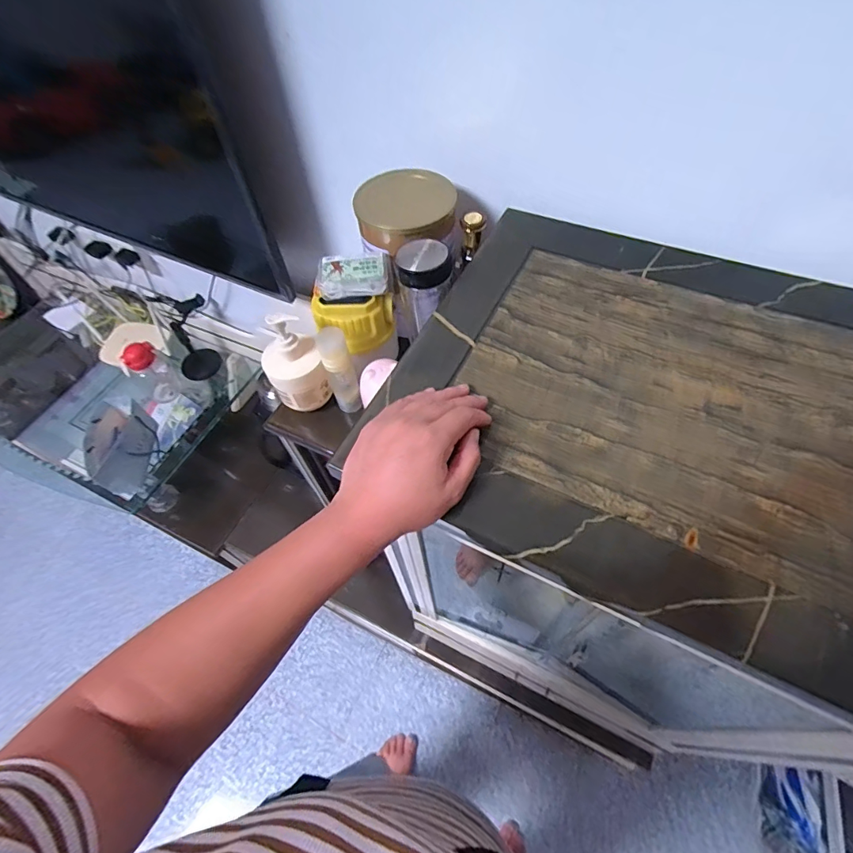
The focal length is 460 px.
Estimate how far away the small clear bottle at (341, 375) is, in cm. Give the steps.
Opposite edges: (325, 327), (354, 413)
Physical span ≈ 11.4 cm
Apparent span = √((354 - 325)² + (413 - 327)²) = 91 px
Distance = focal length · physical span / apparent span = 460 · 11.4 / 91 = 57.6 cm
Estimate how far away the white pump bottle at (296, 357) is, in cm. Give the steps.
Opposite edges: (275, 315), (307, 412)
Physical span ≈ 12.8 cm
Apparent span = √((307 - 275)² + (412 - 315)²) = 102 px
Distance = focal length · physical span / apparent span = 460 · 12.8 / 102 = 57.7 cm
